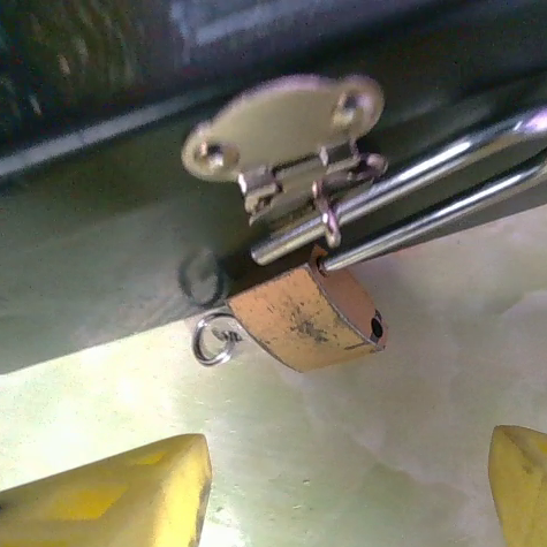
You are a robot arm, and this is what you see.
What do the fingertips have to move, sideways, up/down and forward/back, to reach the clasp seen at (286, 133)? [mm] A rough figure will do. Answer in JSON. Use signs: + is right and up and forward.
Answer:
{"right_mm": -8, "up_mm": 65, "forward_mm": -15}
